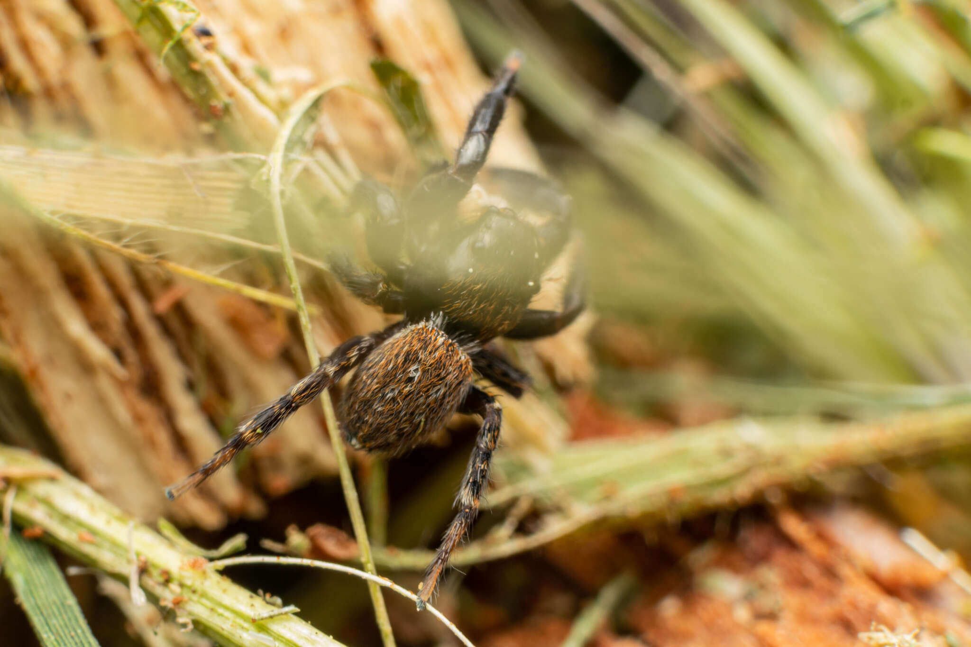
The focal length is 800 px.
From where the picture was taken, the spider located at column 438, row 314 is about 0.6 in away.
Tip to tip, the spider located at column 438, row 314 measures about 0.4 in.
